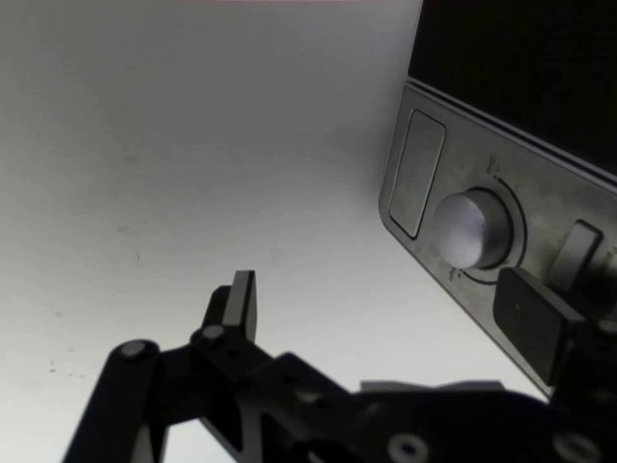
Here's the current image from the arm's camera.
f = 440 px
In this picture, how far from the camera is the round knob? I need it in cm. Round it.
17 centimeters
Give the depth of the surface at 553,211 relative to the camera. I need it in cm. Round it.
15 centimeters
